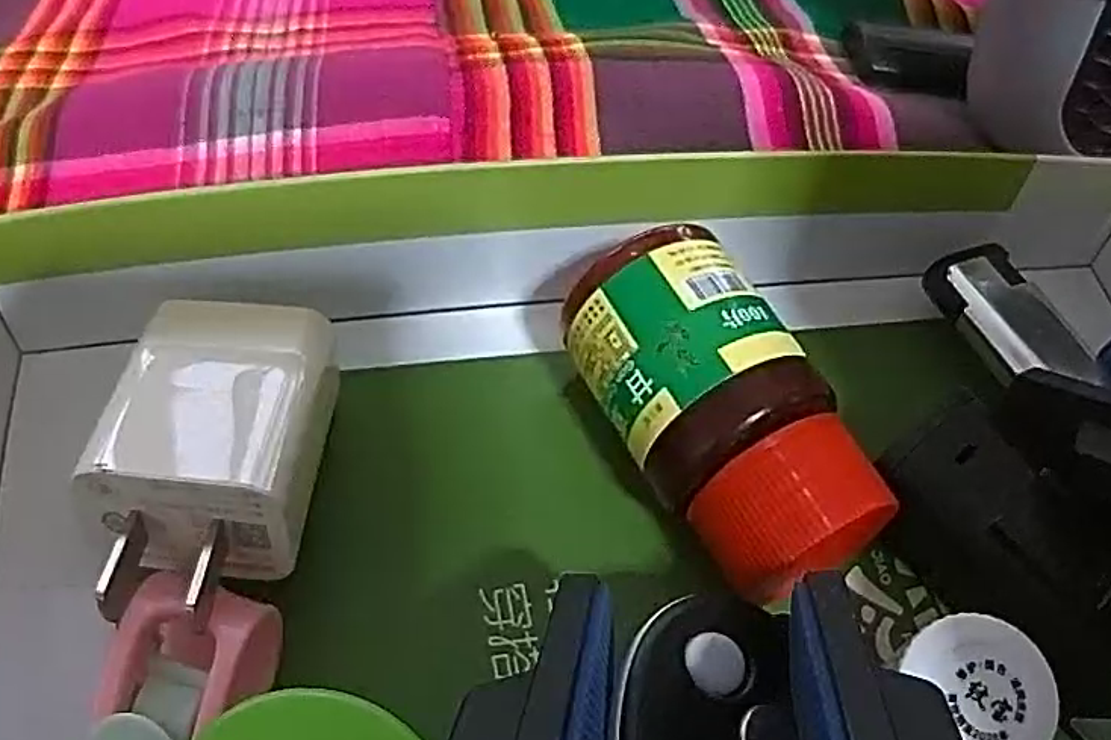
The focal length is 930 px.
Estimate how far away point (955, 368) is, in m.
0.182
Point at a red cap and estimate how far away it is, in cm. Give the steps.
Position in the image: (793, 506)
Endpoints: (713, 560), (868, 459)
Size in the image = sqrt((868 - 713)**2 + (560 - 459)**2) = 185 px
Real size ~ 2.6 cm
Depth = focal length * real size / size in the image = 930 * 2.6 / 185 = 13.1 cm
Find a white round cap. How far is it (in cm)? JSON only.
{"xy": [974, 681], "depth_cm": 12.2}
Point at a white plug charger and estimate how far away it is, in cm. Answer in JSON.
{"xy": [212, 439], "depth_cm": 11.5}
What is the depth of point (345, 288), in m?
0.154
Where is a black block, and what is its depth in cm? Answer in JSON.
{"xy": [974, 500], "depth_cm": 14.0}
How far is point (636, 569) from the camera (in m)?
0.143
